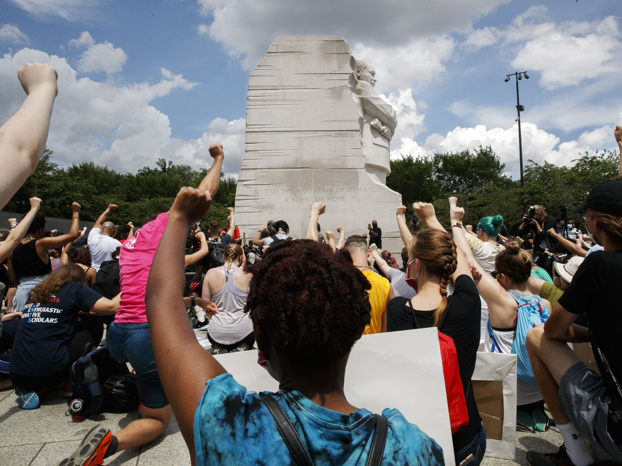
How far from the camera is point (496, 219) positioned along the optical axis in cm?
492

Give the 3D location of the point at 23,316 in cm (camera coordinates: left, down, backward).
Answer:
(279, 81, -402)

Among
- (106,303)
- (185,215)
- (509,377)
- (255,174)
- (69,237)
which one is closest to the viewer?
(185,215)

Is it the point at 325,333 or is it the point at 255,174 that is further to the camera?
the point at 255,174

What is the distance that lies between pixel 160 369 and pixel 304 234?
11.1m

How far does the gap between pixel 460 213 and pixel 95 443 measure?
9.78ft

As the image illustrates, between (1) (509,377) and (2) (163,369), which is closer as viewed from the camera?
(2) (163,369)

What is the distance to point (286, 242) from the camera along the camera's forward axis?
125 cm

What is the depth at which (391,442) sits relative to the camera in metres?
0.95

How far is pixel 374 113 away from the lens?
14050mm

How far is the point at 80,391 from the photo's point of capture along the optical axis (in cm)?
363

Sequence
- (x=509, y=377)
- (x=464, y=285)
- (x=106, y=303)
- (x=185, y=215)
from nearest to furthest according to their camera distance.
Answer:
(x=185, y=215), (x=464, y=285), (x=509, y=377), (x=106, y=303)

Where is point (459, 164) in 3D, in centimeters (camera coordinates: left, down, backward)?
(-1644, -763, -4489)

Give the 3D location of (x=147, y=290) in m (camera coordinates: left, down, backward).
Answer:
(0.46, 0.16, -1.15)

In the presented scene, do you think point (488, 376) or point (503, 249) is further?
point (503, 249)

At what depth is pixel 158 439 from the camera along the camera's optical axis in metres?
3.27

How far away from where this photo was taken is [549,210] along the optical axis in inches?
1106

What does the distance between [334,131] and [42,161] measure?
1438 inches

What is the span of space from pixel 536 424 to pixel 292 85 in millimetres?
11640

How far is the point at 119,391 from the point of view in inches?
147

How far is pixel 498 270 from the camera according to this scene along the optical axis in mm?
3524

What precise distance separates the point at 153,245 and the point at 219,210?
44.6 m

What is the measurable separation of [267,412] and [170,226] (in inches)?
24.0
